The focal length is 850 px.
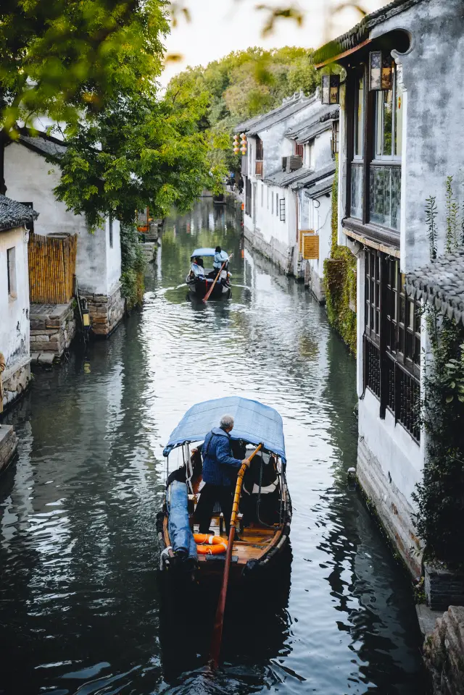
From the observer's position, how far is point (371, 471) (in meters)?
13.1

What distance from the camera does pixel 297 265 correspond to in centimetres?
3700

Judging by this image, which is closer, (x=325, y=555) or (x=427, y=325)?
(x=427, y=325)

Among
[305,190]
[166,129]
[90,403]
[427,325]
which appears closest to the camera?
[427,325]

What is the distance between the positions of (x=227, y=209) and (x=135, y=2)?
72.8 m

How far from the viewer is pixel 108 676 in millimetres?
8922

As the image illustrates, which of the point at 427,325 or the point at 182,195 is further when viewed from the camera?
the point at 182,195

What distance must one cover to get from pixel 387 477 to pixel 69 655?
198 inches

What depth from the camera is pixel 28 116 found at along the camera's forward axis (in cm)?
586

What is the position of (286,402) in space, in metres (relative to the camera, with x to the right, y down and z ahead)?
(1.21, 1.22, 18.78)

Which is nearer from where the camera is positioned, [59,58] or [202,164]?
[59,58]

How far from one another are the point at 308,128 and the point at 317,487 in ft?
95.2

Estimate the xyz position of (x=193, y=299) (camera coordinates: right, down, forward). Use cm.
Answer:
(-145, -183, 3238)

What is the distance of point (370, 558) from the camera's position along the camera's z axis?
1165cm

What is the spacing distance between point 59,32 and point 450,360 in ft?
17.8

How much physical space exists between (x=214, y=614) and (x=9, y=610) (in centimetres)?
250

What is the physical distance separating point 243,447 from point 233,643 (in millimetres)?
3671

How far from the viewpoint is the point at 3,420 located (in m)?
17.7

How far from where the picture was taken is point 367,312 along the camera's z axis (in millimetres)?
13430

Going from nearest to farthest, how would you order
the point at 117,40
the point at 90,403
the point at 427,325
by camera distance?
the point at 117,40 → the point at 427,325 → the point at 90,403

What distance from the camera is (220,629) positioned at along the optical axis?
30.8 ft

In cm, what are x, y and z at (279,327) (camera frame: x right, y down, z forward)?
(151, -64, 2717)

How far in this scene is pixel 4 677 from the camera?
8.88 metres
